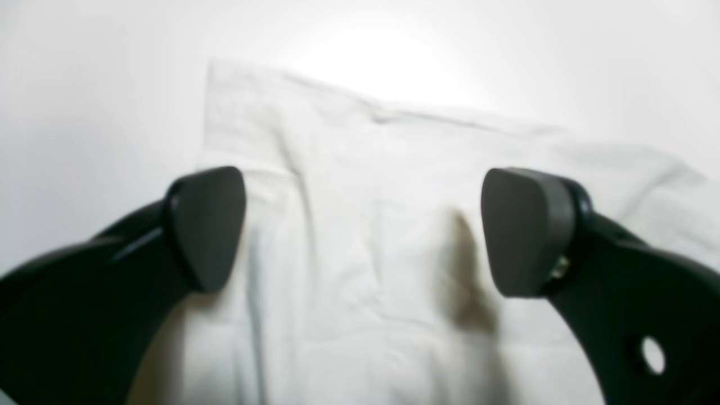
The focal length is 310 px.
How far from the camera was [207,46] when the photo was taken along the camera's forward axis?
142mm

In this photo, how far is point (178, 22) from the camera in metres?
0.142

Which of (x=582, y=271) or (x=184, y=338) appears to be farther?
(x=184, y=338)

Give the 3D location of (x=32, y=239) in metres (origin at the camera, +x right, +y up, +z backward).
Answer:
(-0.137, -0.014, -0.123)

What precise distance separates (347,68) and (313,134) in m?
0.037

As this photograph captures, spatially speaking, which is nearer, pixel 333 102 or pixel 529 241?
pixel 529 241

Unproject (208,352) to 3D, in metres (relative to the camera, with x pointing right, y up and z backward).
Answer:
(-0.064, -0.059, -0.123)

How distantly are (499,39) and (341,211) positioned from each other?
0.121 meters

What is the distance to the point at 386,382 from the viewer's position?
0.417 feet

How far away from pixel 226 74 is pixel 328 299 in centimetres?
11.2

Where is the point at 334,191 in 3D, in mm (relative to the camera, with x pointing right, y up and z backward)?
(-14, 6, -137)

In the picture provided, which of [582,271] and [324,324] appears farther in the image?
[324,324]

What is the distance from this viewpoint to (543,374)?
0.133m

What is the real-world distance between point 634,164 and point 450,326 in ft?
0.412

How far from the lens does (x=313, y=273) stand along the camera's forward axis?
13.1 centimetres

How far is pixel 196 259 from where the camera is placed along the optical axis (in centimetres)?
7.3

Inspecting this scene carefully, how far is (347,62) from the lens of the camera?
0.147 meters

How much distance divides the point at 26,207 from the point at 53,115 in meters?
0.041

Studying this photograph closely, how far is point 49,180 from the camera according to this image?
4.98 inches

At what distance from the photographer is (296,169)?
0.137m

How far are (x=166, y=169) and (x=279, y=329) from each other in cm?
8.4
